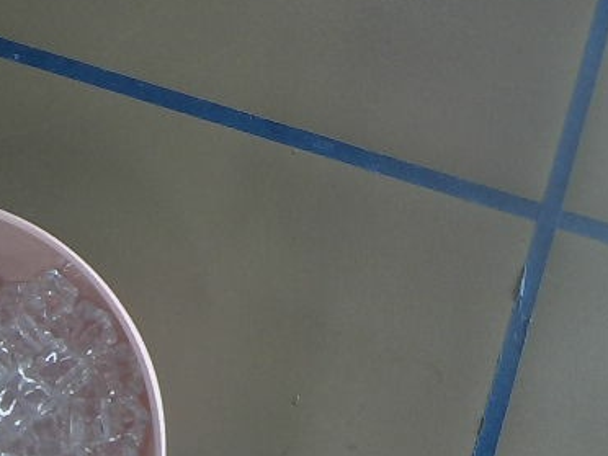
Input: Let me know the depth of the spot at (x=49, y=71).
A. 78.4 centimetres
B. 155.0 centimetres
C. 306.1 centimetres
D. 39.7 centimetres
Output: D. 39.7 centimetres
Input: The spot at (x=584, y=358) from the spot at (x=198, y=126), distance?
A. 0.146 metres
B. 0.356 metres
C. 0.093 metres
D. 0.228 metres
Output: D. 0.228 metres
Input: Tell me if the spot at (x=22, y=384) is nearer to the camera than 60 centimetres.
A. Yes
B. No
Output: A. Yes
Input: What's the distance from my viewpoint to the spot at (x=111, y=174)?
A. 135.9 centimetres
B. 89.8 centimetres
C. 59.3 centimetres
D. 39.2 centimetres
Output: D. 39.2 centimetres
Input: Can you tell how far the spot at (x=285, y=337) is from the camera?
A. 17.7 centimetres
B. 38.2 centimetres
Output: B. 38.2 centimetres
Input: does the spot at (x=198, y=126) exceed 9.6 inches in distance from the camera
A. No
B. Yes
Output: B. Yes
